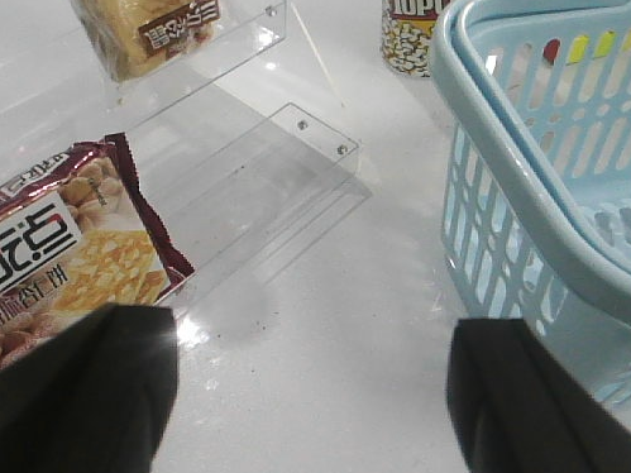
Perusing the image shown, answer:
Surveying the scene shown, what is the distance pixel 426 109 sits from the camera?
572 millimetres

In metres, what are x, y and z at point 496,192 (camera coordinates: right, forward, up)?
(0.098, 0.334, 0.024)

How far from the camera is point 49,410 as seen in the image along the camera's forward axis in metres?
0.08

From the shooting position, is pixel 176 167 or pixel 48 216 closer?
pixel 48 216

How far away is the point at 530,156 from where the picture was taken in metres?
0.27

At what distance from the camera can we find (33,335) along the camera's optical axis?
0.35 metres

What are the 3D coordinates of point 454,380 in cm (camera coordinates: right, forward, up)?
(2.4, 10.8, -2.5)

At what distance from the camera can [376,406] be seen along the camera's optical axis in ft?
1.30

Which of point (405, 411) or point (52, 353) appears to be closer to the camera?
point (52, 353)

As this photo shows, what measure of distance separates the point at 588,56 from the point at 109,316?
0.37m

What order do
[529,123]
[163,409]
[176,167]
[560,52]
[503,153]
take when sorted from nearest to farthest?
1. [163,409]
2. [503,153]
3. [560,52]
4. [529,123]
5. [176,167]

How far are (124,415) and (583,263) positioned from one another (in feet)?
0.65

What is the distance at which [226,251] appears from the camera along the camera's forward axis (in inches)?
18.49

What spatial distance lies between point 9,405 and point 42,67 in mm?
598

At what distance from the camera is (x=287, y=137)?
54.7 centimetres

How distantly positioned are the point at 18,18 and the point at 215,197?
0.34 m

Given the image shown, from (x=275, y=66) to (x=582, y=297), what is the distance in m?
0.44

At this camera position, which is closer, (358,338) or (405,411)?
(405,411)

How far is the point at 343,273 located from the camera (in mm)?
458

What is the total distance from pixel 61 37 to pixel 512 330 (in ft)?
2.09

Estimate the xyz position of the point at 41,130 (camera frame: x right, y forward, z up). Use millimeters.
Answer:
(-241, 548, 93)

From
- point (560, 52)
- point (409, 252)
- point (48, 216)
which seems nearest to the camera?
point (48, 216)

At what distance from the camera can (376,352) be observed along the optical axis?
1.375 feet
